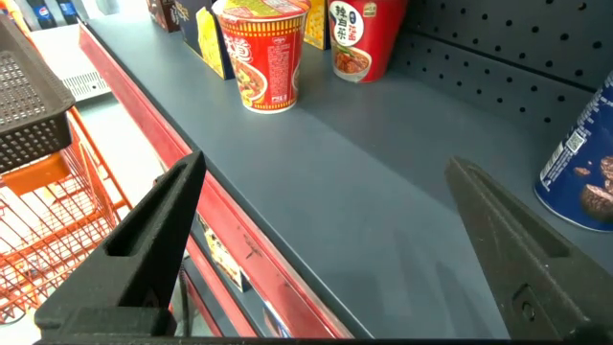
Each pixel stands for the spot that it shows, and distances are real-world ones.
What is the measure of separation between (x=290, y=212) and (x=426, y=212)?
0.112 metres

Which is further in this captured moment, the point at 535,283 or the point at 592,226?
the point at 592,226

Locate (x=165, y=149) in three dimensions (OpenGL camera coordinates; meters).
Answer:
(-0.159, 0.025, -0.349)

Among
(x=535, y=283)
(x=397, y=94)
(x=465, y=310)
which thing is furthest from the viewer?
(x=397, y=94)

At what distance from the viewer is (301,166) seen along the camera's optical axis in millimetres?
301

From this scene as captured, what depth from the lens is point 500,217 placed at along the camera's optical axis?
9.0 cm

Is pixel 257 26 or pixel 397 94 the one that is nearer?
pixel 257 26

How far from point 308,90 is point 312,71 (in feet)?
0.167

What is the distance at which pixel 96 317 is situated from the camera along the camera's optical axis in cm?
6.0

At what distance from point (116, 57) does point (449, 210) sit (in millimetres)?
500

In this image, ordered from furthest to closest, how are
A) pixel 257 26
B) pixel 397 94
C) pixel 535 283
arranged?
1. pixel 397 94
2. pixel 257 26
3. pixel 535 283

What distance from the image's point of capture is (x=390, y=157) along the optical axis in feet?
1.012

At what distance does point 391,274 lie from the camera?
0.222m

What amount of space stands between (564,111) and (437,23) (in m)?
0.169

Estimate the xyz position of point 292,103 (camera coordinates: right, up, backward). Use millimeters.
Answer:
(-18, 82, -371)

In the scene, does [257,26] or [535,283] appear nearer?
[535,283]

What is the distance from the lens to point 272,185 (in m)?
0.283

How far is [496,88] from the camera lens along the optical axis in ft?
1.184

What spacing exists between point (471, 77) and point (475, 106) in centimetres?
3.8

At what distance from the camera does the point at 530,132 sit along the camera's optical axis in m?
0.334

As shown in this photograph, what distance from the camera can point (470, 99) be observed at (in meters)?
0.386

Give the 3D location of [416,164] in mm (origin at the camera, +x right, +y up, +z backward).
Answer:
(103, 7, -300)
